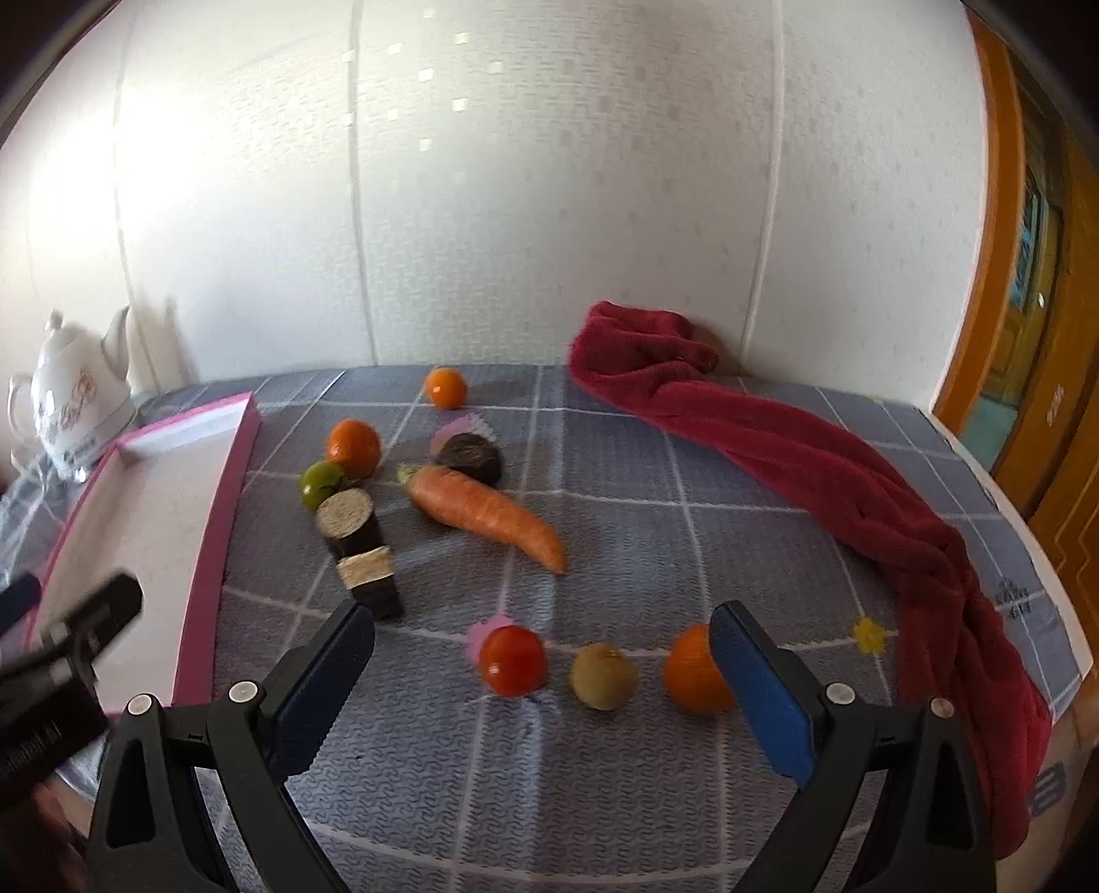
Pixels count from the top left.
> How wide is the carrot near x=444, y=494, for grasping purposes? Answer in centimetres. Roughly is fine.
3
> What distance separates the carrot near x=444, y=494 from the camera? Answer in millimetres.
228
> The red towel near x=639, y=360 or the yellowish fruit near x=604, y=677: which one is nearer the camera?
yellowish fruit
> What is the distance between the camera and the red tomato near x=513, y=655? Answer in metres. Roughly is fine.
0.16
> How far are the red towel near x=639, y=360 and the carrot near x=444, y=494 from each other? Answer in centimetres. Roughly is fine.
18
